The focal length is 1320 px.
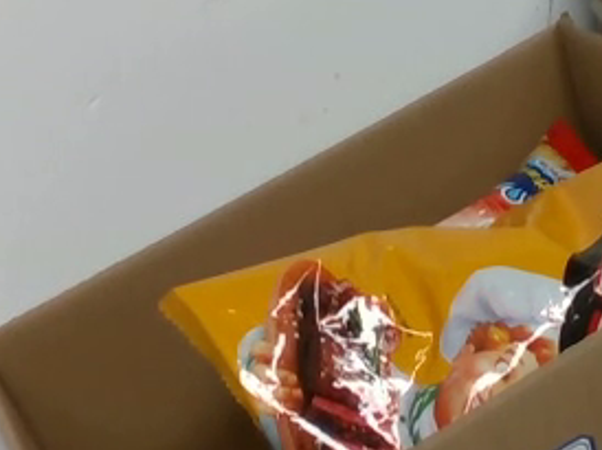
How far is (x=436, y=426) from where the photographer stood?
17.01 inches

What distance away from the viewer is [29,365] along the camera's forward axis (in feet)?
1.89

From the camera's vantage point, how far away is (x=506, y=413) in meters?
0.41

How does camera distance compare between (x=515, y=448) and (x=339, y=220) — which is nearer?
(x=515, y=448)

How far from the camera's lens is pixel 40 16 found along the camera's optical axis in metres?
0.54

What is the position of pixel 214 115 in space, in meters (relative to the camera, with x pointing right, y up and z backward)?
(-0.038, 0.048, -0.585)

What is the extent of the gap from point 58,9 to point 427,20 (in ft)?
0.56

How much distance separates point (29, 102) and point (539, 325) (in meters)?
0.24

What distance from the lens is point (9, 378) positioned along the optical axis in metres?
0.57

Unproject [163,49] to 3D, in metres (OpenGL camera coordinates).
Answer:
(-0.058, 0.075, -0.566)

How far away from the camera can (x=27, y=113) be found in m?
0.55

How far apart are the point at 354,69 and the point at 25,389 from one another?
203mm

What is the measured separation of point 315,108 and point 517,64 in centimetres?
10.1

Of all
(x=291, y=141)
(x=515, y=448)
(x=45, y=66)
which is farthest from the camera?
(x=291, y=141)

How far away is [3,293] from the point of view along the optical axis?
0.57 m

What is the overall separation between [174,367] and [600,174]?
0.733 feet

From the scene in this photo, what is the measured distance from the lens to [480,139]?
628mm

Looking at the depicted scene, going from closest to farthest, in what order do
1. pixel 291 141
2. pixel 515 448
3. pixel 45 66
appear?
pixel 515 448 → pixel 45 66 → pixel 291 141

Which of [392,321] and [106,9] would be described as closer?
[392,321]

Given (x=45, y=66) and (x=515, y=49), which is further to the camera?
(x=515, y=49)

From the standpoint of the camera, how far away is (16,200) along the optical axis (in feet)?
1.85

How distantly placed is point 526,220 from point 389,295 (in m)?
0.06

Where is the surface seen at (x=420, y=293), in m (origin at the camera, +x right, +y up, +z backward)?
(0.041, -0.023, -0.453)
